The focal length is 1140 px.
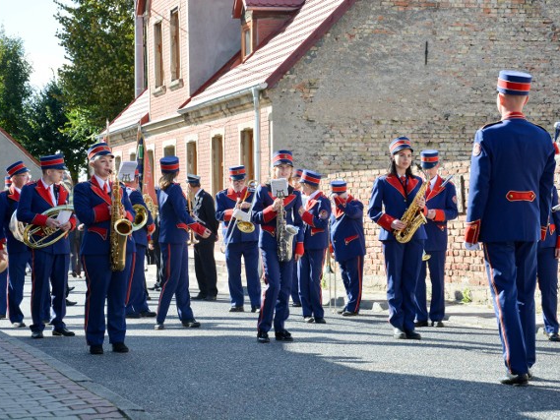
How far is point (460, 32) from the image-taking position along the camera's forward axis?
2518 cm

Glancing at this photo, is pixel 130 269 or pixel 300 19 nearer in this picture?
pixel 130 269

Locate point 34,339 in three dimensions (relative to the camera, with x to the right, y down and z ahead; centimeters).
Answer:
(-274, 145, 1280)

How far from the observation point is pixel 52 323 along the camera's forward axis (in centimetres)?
1337

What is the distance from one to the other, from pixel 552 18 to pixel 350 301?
12295 mm

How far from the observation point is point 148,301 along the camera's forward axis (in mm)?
19009

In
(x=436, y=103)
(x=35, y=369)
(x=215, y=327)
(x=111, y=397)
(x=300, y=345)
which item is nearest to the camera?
(x=111, y=397)

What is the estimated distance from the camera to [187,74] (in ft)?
103

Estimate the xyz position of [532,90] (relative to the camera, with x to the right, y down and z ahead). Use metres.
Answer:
(5.65, -2.68, 25.47)

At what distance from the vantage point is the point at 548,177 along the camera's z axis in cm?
885

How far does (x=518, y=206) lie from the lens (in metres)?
8.61

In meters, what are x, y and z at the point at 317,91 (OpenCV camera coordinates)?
(0.81, -2.55, 24.71)

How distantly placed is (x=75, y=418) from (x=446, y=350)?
4.89 meters

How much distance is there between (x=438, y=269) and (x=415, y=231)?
1678mm

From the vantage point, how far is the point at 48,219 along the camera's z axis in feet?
41.6

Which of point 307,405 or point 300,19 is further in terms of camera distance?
point 300,19

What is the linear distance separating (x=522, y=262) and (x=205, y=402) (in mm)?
2647

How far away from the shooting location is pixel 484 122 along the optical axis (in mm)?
25078

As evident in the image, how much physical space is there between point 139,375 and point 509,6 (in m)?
17.8

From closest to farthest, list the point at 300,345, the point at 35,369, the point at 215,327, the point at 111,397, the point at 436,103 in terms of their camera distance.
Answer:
1. the point at 111,397
2. the point at 35,369
3. the point at 300,345
4. the point at 215,327
5. the point at 436,103

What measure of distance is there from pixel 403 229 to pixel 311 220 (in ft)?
7.36

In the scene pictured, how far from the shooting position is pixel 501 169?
8.65m

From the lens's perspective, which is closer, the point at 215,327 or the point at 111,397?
the point at 111,397
